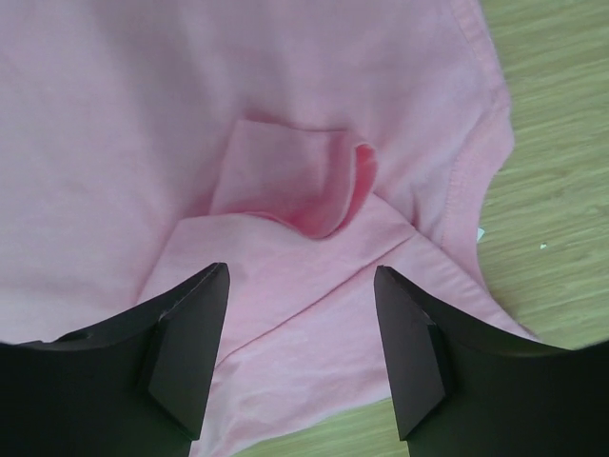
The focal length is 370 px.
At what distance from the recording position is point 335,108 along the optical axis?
0.178 metres

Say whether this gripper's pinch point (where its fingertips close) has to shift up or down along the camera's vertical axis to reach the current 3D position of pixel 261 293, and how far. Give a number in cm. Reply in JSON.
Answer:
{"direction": "down", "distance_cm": 2.1}

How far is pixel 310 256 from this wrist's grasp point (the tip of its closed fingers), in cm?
6.3

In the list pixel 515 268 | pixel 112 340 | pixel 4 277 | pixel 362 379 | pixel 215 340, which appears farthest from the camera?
pixel 362 379

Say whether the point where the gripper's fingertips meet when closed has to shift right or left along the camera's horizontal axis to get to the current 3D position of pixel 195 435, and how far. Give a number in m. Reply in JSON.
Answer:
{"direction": "left", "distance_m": 0.030}

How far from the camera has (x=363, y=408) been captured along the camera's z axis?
0.280m

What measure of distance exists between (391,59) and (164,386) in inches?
6.32

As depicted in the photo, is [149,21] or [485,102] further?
[485,102]

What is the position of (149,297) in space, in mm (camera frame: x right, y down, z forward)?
(-89, 39, 211)

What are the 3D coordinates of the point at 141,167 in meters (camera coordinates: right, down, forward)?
(-0.080, -0.030, 0.179)

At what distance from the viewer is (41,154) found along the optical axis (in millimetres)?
171

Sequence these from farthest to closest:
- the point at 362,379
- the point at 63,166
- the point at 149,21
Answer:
the point at 362,379 > the point at 63,166 > the point at 149,21

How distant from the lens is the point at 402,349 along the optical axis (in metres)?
0.108

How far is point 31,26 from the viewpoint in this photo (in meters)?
0.149

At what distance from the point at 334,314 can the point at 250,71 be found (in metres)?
0.147

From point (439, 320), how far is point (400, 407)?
0.039 metres

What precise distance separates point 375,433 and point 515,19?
29.1 cm

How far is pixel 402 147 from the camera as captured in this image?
191mm

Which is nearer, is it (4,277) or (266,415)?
(4,277)

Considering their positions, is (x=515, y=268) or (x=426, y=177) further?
(x=515, y=268)

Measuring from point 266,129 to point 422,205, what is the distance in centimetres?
9.4

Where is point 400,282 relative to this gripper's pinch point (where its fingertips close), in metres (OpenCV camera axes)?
(0.033, 0.000, -0.028)

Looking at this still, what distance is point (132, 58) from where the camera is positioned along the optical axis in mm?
159

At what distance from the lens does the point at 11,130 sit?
0.165 metres

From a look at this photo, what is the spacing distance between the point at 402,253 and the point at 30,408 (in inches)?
7.52

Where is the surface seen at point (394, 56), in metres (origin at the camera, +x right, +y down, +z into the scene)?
(0.041, -0.079, 0.171)

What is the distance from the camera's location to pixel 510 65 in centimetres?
17.9
